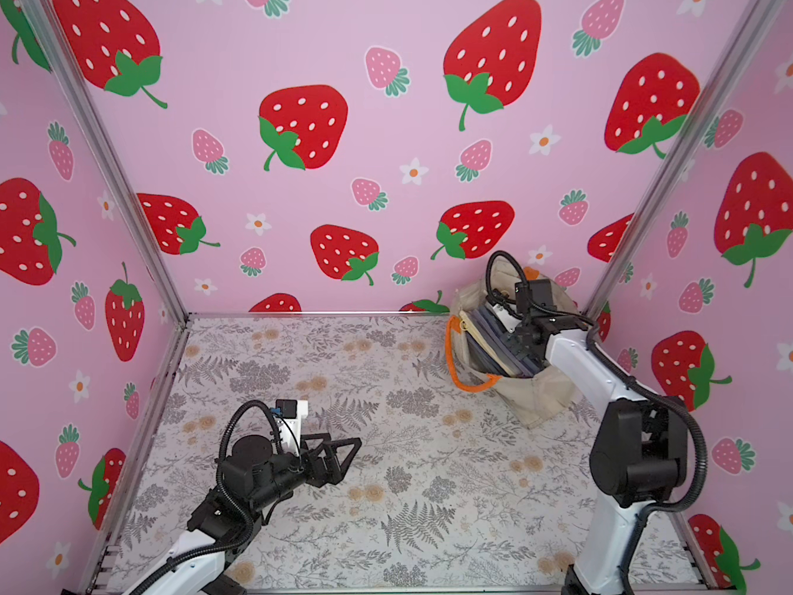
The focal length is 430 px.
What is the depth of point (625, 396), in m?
0.551
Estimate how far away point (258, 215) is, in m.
1.034
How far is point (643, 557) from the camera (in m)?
0.827
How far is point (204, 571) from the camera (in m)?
0.538
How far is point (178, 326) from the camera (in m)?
1.264
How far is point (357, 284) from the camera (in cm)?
119.6
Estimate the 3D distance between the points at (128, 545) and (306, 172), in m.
0.855
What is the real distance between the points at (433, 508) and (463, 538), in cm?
7.9
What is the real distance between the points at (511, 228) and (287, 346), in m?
0.649
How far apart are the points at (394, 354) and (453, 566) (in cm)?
52.8
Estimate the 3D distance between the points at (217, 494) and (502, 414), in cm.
68.0
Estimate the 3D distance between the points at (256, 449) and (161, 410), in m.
0.560
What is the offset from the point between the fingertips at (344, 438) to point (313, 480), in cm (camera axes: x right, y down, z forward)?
-4.6, 5.3, -8.0
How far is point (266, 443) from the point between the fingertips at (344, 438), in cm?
18.4
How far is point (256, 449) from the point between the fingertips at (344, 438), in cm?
19.9
